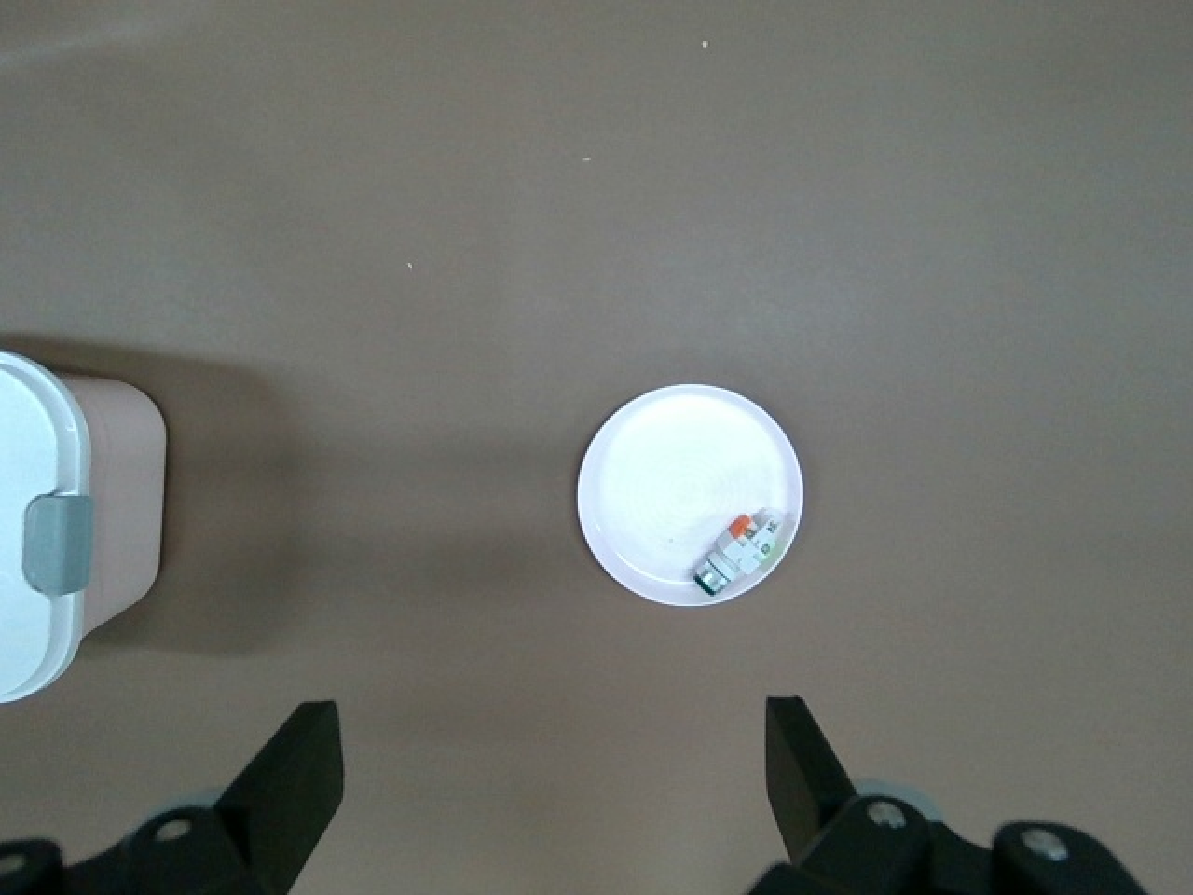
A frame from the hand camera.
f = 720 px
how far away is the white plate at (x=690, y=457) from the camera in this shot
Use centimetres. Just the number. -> 60.3
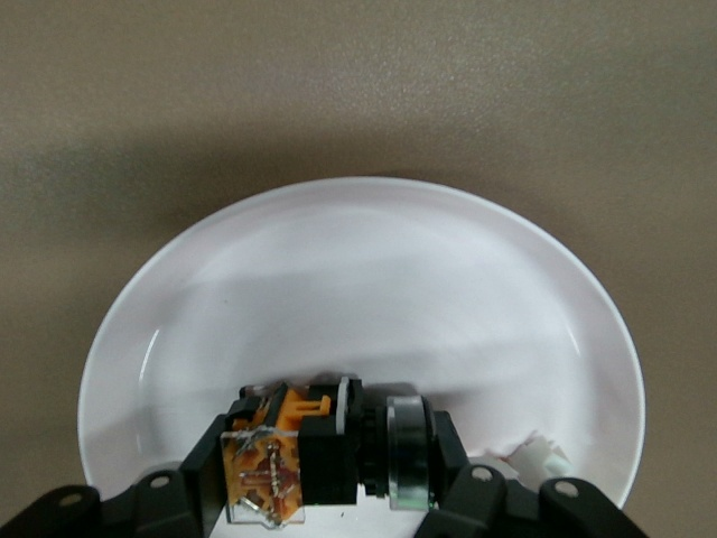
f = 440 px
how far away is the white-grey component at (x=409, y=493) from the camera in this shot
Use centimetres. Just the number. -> 13.3
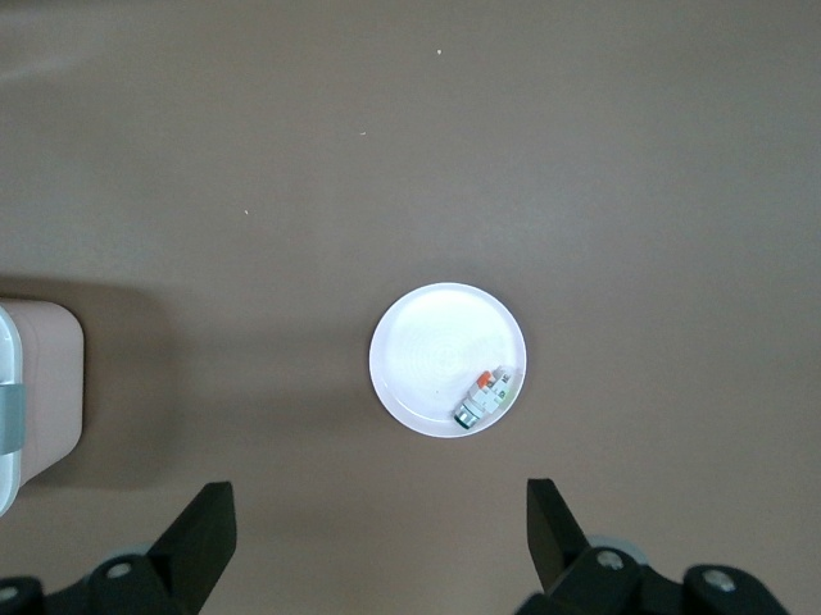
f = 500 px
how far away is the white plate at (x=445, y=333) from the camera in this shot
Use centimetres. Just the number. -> 59.6
